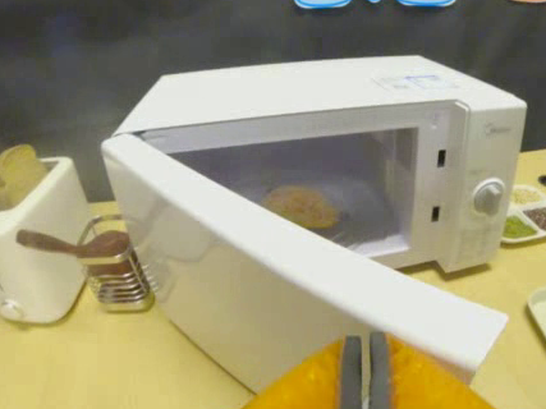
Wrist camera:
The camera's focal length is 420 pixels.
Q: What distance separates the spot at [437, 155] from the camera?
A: I'd estimate 43.3 centimeters.
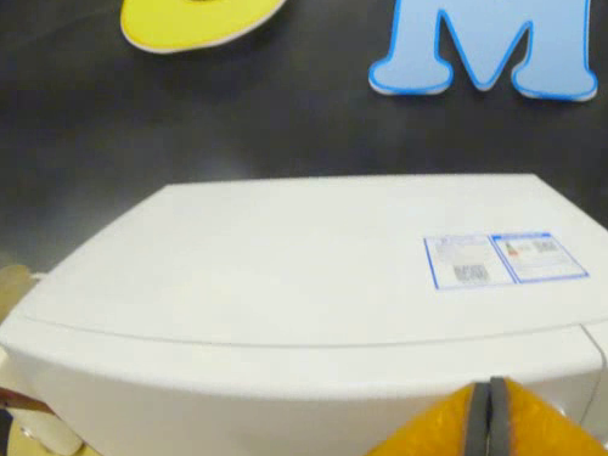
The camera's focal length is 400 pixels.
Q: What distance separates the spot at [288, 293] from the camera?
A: I'd estimate 20.5 centimeters.
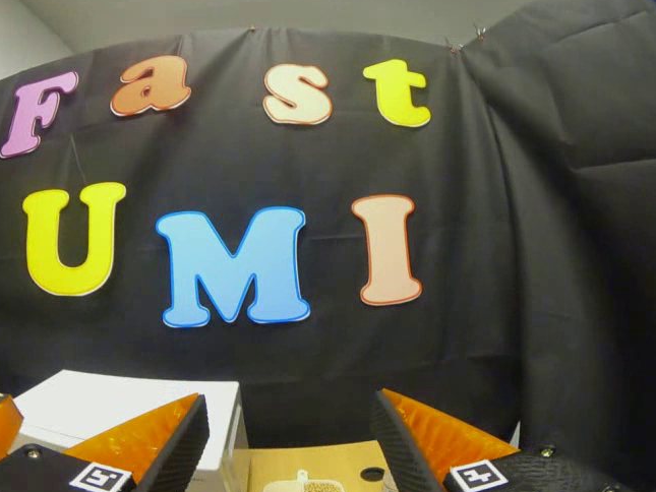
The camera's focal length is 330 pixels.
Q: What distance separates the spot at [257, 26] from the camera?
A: I'd estimate 82.9 centimeters.
